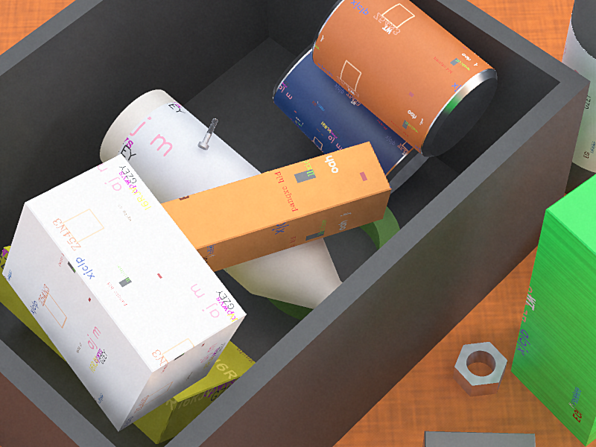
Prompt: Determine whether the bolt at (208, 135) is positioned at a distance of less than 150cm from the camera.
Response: yes

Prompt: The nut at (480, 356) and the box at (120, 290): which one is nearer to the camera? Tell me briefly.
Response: The closer one is the box.

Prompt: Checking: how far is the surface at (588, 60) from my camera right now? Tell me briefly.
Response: Approximately 98.0cm.

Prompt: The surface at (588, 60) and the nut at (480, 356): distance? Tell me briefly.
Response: Roughly 21.6cm in a straight line.

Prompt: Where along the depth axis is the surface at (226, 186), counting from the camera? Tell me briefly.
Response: Roughly 93.5cm.

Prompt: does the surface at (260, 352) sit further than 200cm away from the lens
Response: no

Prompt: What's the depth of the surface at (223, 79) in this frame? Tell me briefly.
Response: 116.5cm, roughly.

